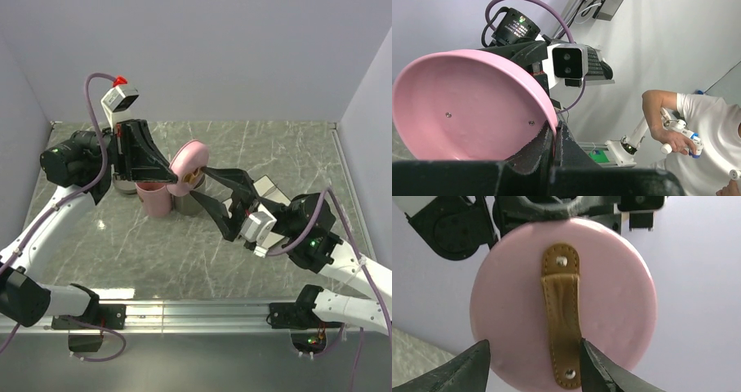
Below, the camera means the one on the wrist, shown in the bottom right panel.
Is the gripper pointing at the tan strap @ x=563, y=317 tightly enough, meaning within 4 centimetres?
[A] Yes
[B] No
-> A
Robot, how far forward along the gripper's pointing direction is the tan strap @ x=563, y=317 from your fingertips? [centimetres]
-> 0.8 centimetres.
